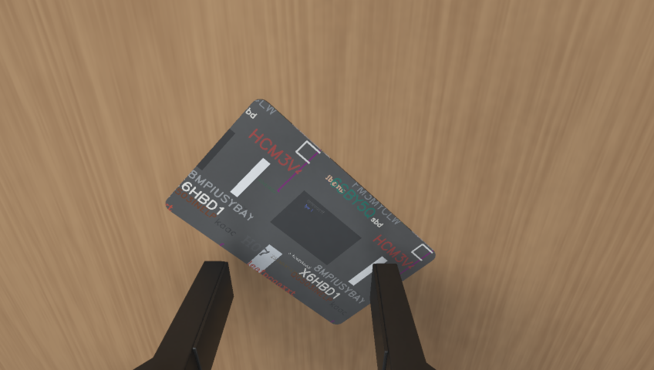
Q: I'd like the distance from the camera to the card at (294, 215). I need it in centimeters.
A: 12.8 centimeters.
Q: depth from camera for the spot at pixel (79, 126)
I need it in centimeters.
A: 11.5 centimeters.
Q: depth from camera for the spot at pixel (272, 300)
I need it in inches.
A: 5.9 inches.
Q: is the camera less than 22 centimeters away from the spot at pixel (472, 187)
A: Yes.
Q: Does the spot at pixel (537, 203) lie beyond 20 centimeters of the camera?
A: No.
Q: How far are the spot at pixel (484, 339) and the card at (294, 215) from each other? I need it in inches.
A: 4.0 inches.
